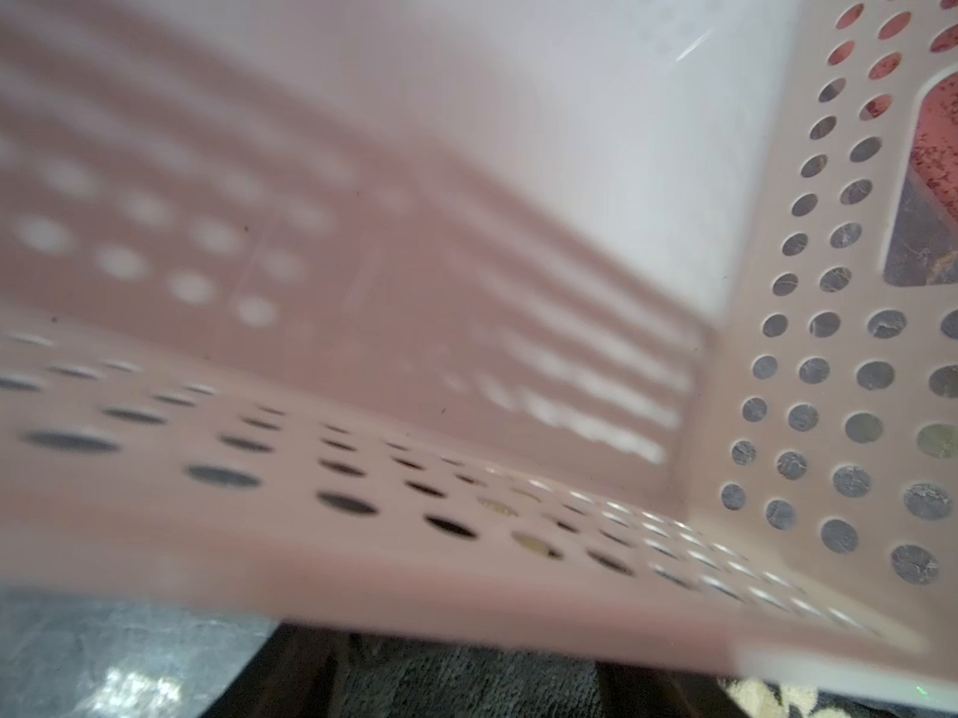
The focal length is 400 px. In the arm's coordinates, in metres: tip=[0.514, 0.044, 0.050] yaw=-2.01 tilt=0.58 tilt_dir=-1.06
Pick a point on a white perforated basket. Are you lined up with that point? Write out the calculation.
White perforated basket: pixel (833, 373)
Where the gripper would land: (438, 532)
Offset right in the image ≈ 0.116 m
Offset up in the image ≈ 0.044 m
Image right, in the arm's axes = (cos(yaw), sin(yaw)) = (cos(-2.01), sin(-2.01)) = (-0.425, -0.905)
Image up, in the arm's axes = (-sin(yaw), cos(yaw)) = (0.905, -0.425)
Move = offset right × image right + offset up × image up = 0.116 × (-0.425, -0.905) + 0.044 × (0.905, -0.425) = (-0.009, -0.124) m
New position = tip + move = (0.514, 0.044) + (-0.009, -0.124) = (0.505, -0.080) m
Distance to move = √((-0.009)² + (-0.124)²) = 0.124 m
Lined up (within 0.02 m)? 0.124 ≥ 0.02, so no
